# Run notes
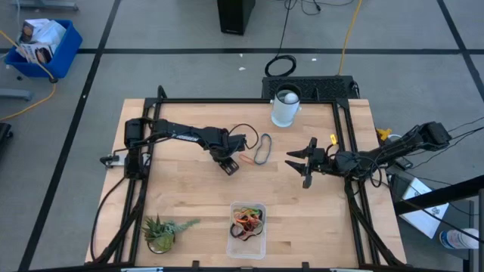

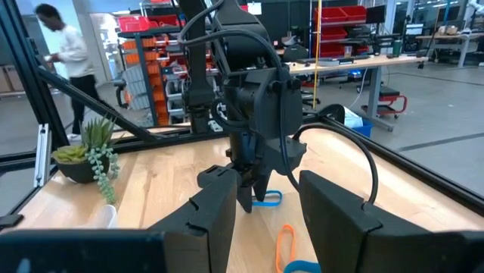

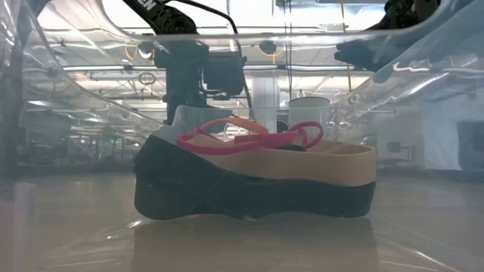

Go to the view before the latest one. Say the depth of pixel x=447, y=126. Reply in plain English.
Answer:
Maybe 2.58 m.
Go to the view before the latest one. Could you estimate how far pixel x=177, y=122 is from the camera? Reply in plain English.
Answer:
Depth: 2.20 m.
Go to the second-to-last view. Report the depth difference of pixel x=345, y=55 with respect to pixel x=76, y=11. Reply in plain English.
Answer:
My estimate is -1.51 m.
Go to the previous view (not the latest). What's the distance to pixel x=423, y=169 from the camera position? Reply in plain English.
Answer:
0.44 m from the camera.
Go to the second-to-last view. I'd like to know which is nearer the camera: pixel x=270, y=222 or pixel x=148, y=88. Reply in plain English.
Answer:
Pixel x=270, y=222 is in front.
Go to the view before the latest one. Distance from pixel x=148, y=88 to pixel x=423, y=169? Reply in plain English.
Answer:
Just about 2.33 m.
